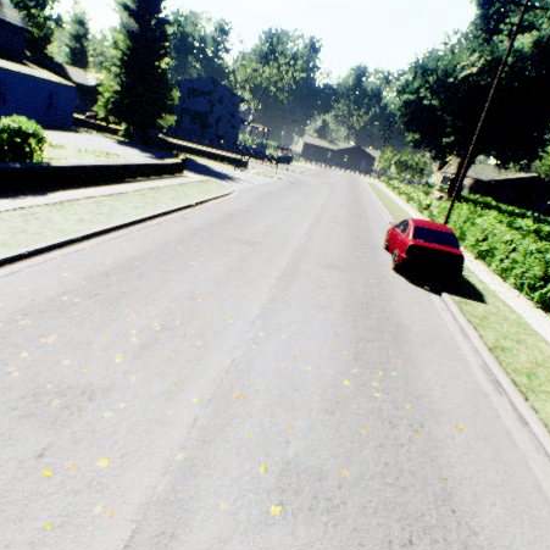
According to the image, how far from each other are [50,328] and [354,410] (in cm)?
420

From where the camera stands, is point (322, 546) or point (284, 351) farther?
point (284, 351)

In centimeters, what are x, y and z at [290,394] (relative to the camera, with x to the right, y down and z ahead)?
(20, 155, 516)

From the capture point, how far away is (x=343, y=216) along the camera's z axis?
2142cm

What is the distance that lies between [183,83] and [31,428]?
6700 centimetres

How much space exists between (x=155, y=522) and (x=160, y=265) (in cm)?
583

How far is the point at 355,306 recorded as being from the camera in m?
8.76

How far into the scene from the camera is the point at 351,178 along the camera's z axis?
213ft

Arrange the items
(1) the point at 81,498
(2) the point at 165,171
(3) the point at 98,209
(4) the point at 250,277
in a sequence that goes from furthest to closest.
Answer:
1. (2) the point at 165,171
2. (3) the point at 98,209
3. (4) the point at 250,277
4. (1) the point at 81,498

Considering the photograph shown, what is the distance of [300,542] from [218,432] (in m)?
1.34

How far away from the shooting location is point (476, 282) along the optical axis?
43.9 ft

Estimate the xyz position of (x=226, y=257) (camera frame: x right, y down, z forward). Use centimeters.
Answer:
(-124, -45, 985)

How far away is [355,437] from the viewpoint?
4690mm

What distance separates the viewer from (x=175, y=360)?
525 centimetres

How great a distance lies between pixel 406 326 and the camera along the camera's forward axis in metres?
8.40

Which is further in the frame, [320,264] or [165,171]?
[165,171]

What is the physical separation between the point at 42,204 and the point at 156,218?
9.99 feet

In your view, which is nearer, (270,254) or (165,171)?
(270,254)

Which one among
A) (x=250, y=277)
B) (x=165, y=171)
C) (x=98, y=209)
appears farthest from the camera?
(x=165, y=171)

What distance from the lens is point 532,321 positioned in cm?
1058

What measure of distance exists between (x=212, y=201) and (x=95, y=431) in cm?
1367

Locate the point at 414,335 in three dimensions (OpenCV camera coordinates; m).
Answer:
(2.82, 1.22, 8.00)

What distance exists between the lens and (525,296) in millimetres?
12968
